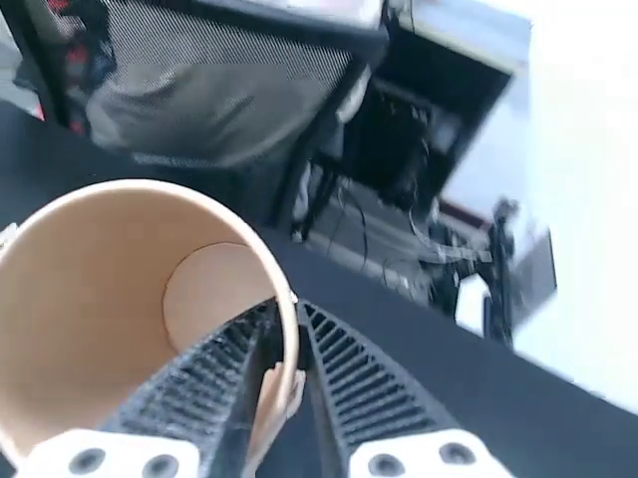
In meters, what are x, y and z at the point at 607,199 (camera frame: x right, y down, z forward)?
(0.776, -0.088, 1.198)

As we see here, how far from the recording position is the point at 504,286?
128.6cm

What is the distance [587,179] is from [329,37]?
1.07 m

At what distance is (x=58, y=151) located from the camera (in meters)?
0.57

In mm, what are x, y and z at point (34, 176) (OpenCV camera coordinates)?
(-324, -66, 530)

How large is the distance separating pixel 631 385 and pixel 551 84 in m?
1.11

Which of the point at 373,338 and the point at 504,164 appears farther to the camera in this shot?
the point at 504,164

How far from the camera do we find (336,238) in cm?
153.7

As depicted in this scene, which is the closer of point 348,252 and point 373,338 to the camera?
point 373,338

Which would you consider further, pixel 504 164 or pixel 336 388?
pixel 504 164

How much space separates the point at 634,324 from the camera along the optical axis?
947 millimetres

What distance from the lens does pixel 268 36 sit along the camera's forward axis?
0.55 m

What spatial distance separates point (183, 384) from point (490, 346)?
512mm

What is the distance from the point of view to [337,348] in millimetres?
108

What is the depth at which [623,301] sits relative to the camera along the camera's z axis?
1.00 meters

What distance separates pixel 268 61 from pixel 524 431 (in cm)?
51.8

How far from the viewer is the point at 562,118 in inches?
59.57
